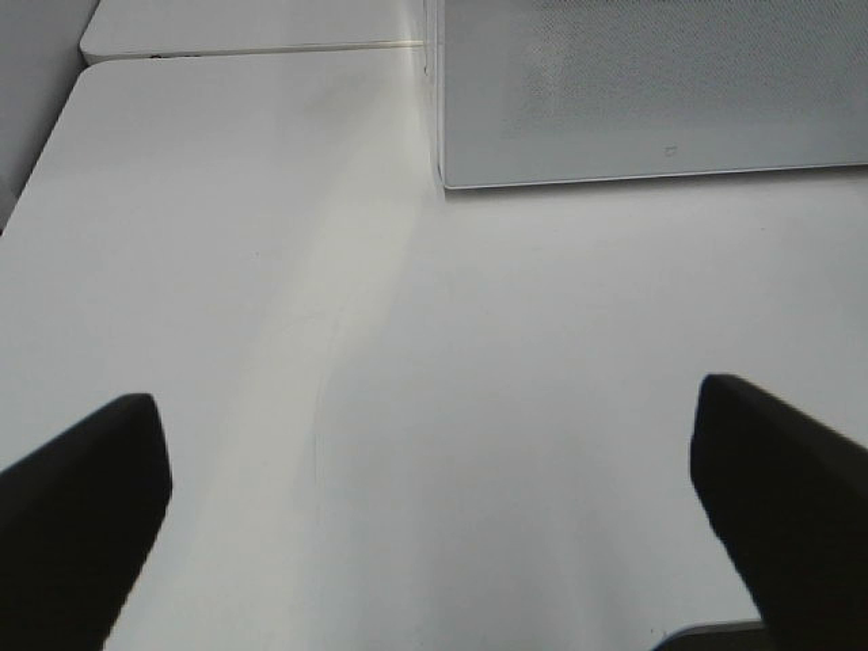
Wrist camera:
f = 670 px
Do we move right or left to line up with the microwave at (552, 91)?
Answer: right
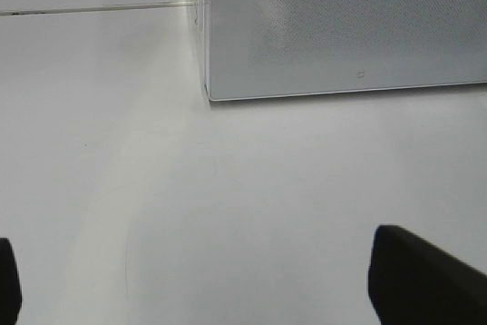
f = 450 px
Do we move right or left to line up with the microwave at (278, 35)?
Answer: right
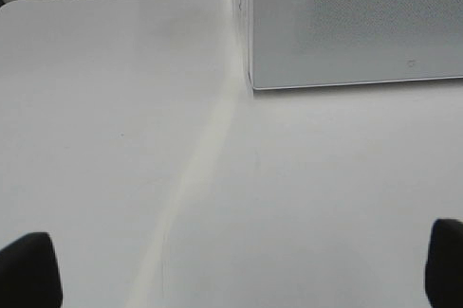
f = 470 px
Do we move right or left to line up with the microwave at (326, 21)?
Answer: right
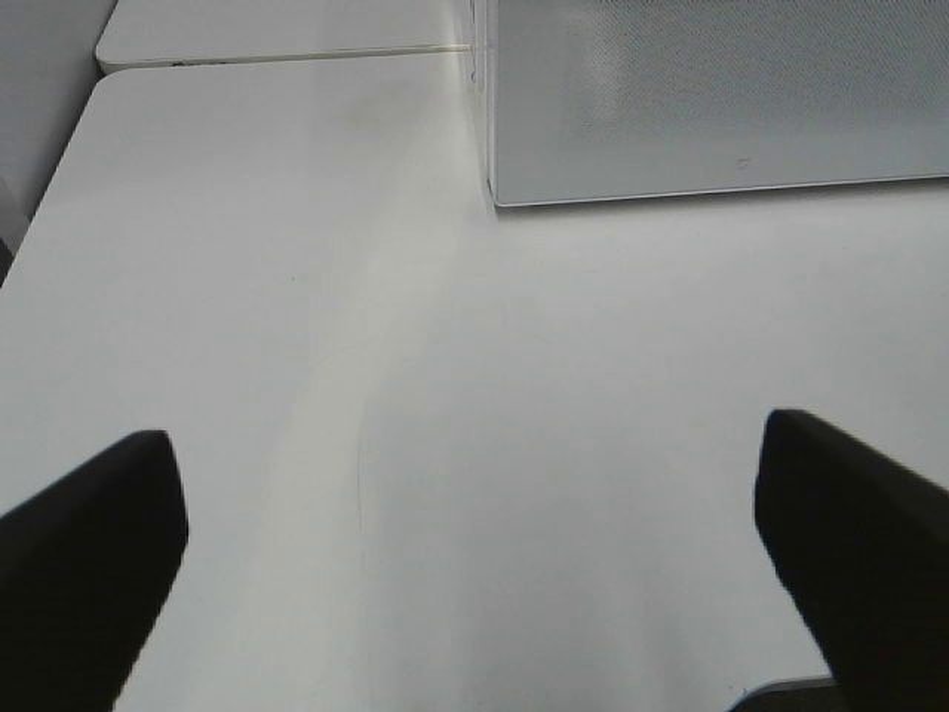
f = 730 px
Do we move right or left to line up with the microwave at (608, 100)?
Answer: right
